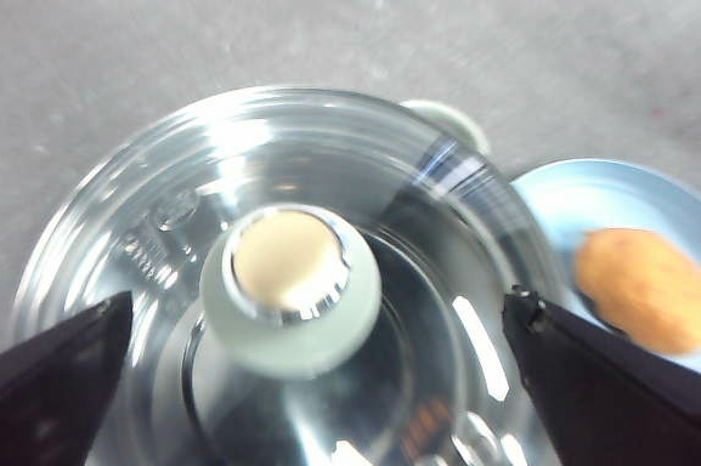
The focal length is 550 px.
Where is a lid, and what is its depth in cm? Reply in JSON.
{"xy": [402, 393], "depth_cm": 30.2}
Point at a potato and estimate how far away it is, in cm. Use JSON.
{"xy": [643, 284], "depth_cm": 34.3}
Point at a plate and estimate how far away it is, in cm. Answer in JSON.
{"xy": [575, 197], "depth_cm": 42.8}
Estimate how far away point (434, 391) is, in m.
0.290
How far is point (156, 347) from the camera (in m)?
0.311
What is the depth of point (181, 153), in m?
0.287
